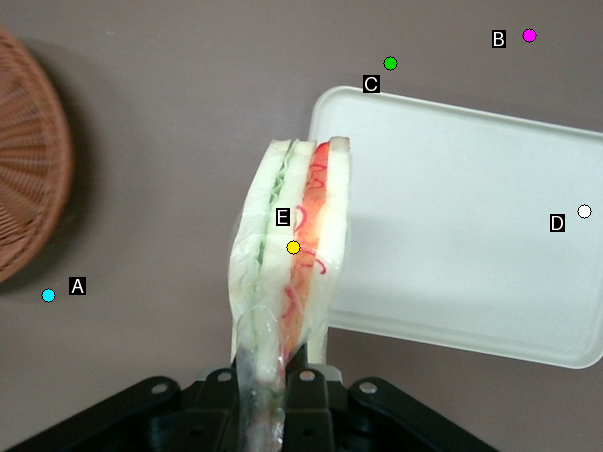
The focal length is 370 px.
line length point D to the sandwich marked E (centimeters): 42
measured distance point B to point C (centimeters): 15
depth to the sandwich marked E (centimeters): 15
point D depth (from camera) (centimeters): 41
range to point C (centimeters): 40
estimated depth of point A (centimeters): 42
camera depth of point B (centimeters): 40
